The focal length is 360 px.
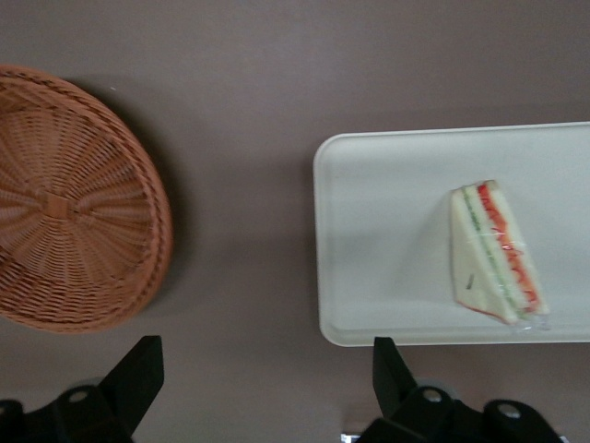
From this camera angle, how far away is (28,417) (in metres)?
0.10

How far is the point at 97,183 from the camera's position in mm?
403

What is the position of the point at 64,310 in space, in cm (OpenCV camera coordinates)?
(-28.5, 10.3, 43.4)

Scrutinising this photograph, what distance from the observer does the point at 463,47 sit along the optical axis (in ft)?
1.15

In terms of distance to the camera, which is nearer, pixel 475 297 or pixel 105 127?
pixel 105 127

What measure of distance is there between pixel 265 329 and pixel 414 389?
1.247 feet

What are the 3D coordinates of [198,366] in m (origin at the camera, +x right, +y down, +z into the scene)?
(-0.138, 0.196, 0.497)

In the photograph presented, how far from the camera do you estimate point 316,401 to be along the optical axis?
504 millimetres

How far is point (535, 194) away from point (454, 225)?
9.3 centimetres

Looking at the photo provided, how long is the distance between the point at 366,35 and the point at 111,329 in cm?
48.0

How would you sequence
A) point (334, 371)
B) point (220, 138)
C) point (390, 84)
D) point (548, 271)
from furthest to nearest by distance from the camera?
point (334, 371) > point (548, 271) > point (220, 138) > point (390, 84)

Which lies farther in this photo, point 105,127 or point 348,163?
point 348,163

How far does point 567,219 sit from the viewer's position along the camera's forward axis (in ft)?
1.31

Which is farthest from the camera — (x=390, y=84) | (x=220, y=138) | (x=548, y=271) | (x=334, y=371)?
(x=334, y=371)

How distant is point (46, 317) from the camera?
42.7cm

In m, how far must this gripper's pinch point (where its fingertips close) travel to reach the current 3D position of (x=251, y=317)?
0.31

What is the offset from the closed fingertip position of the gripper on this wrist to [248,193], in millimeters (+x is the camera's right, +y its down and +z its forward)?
(-44, -90, 248)

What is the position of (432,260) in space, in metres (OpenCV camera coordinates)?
(0.161, 0.041, 0.425)

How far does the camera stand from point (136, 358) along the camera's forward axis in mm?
126

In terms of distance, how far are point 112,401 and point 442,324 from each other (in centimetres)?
42.4

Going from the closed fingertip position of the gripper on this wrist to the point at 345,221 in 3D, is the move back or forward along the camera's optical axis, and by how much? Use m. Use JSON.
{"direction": "forward", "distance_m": 0.251}

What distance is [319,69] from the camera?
0.36 m

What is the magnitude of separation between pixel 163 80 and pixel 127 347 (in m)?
0.35

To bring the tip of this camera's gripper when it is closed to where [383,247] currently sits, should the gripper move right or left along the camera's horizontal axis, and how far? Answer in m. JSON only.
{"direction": "right", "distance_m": 0.115}

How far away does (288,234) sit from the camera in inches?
16.75

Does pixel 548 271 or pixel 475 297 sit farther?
pixel 548 271

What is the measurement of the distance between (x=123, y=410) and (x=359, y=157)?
1.086 feet
